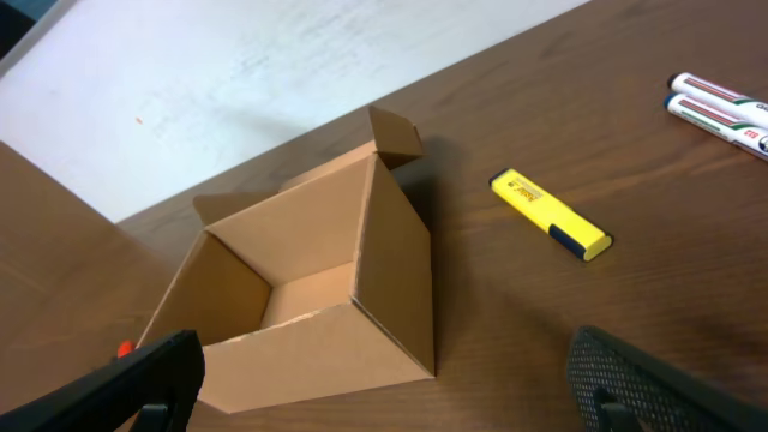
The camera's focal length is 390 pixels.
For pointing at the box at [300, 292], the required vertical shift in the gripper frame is down.
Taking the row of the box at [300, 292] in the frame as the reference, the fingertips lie below it.
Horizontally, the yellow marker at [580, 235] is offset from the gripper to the right.
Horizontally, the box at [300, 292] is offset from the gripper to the left.
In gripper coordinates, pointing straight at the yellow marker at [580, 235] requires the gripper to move down.
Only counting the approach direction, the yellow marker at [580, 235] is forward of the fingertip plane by 6.0 in.
